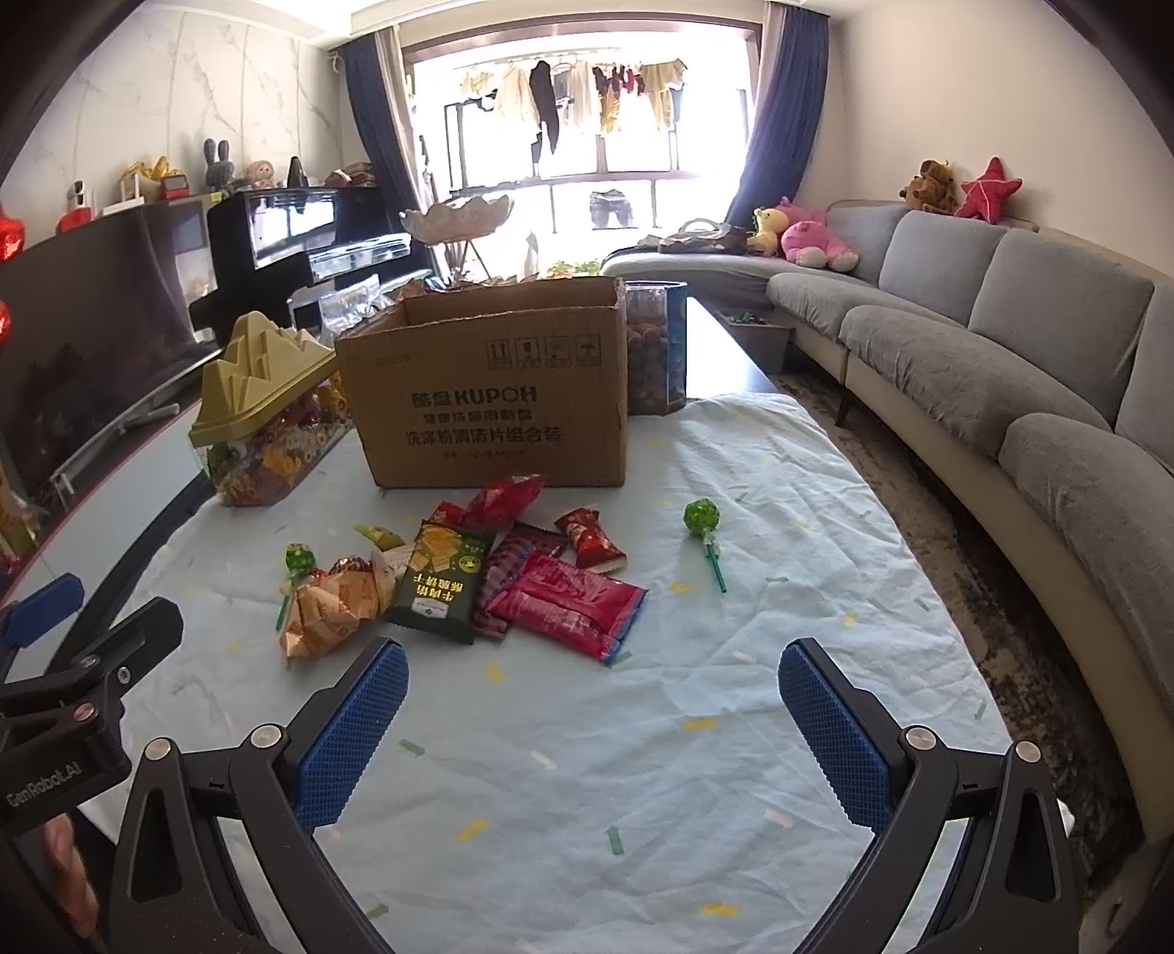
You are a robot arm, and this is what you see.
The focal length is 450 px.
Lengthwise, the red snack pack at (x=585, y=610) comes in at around 7.3 cm.
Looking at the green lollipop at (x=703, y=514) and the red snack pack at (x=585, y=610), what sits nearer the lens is the red snack pack.
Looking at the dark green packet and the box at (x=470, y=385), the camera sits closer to the dark green packet.
